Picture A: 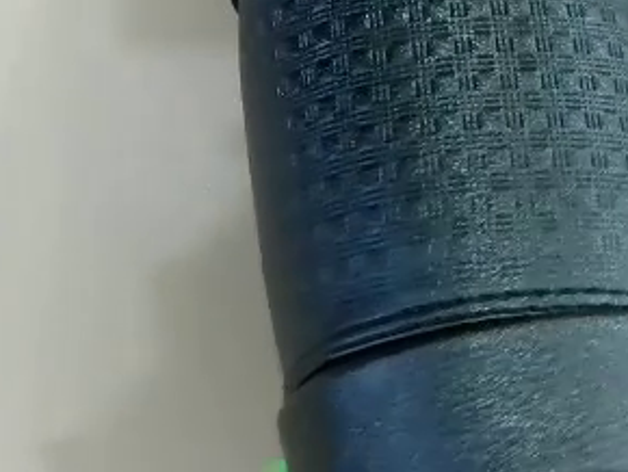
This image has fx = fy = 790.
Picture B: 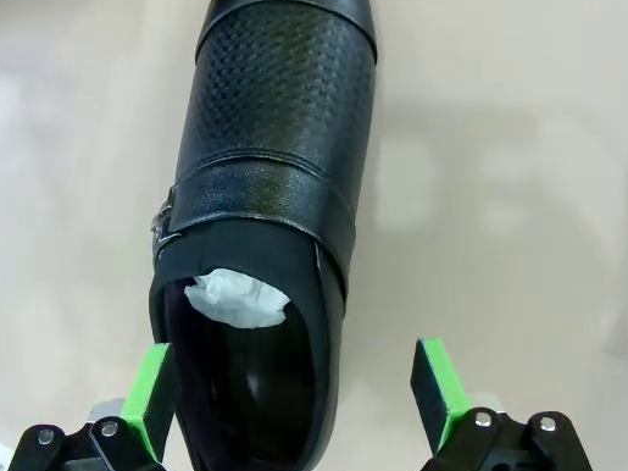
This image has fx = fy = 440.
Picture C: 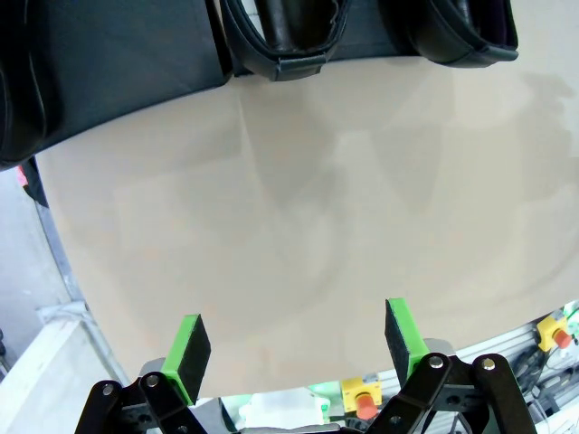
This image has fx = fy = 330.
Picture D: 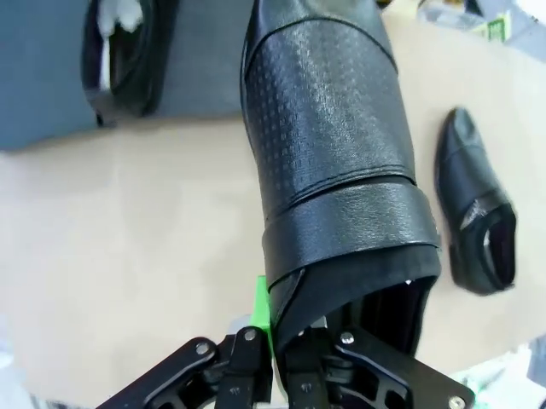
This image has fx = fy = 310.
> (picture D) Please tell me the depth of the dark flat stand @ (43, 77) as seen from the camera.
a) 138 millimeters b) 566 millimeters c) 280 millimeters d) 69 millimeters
c
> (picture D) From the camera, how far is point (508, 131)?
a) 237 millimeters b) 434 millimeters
b
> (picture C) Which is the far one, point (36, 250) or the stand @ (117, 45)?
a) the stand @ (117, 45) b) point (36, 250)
b
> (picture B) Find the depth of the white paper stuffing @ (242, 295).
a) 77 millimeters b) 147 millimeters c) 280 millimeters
b
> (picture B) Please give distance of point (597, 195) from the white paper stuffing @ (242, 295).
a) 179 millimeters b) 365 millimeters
a
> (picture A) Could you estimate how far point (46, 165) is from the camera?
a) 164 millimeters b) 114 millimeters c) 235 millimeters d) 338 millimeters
a
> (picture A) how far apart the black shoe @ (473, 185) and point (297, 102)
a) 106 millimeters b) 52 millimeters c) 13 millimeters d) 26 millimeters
d
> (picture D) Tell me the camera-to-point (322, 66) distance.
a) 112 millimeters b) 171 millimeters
a
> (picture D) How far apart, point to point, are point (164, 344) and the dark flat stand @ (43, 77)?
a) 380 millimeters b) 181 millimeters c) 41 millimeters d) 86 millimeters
a
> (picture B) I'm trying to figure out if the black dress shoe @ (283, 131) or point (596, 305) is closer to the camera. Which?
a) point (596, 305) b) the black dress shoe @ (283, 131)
b
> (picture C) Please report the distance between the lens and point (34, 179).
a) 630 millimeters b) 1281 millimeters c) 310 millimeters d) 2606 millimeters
a
